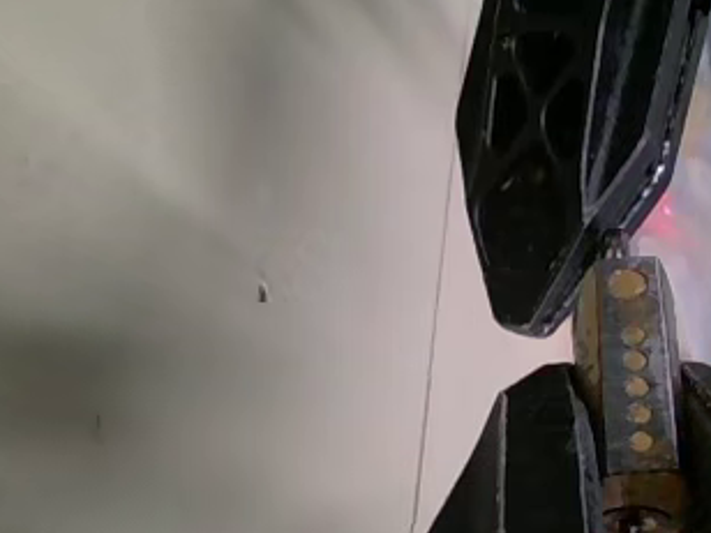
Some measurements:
1. Distance of pixel <338, 248> from the lens?
A) 6.6 centimeters B) 22.5 centimeters C) 41.5 centimeters D) 12.2 centimeters
B)
2. Let me know whether pixel <691, 3> is farther from the camera than 20 centimeters.
A) Yes B) No
B)
3. Estimate the distance between the camera and pixel <619, 61>.
A) 10.8 centimeters B) 17.8 centimeters C) 29.2 centimeters
A)
4. Estimate how far from the lens pixel <266, 65> is.
A) 10.7 centimeters B) 5.6 centimeters C) 20.5 centimeters D) 39.3 centimeters
C)
